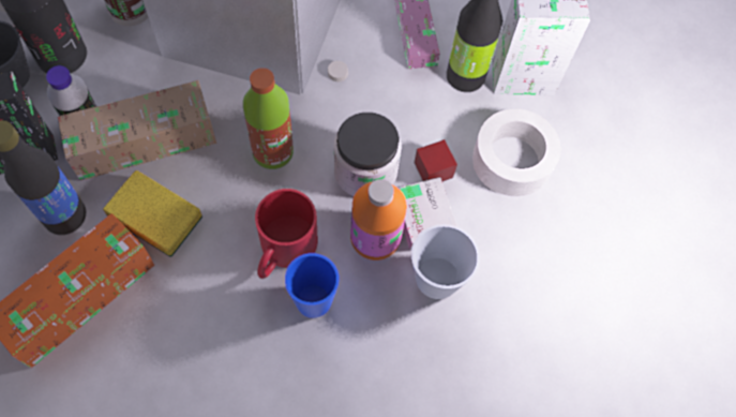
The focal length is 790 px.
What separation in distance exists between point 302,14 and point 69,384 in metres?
0.556

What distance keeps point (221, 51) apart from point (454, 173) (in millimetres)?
376

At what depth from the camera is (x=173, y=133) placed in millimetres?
1066

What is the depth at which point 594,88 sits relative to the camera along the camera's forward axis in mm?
1190

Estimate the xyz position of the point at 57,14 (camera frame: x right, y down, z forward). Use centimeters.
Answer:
(-42.5, -26.6, 106.4)

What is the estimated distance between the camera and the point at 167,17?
3.559ft

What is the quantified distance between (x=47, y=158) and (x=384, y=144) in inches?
16.47

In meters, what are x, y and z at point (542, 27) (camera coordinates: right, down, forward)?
(0.228, -0.236, 1.030)

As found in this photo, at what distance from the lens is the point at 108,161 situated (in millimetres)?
1075

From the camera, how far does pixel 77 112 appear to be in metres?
1.062

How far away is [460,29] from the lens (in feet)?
3.502

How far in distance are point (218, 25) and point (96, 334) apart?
0.441m

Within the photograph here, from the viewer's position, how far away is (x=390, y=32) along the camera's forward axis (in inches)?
47.97

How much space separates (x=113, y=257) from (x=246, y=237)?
180 mm

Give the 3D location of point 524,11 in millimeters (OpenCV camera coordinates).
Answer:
(202, -254, 1018)

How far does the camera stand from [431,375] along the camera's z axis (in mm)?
1006

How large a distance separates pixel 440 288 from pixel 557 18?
378 millimetres

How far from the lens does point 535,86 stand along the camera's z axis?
1.158m
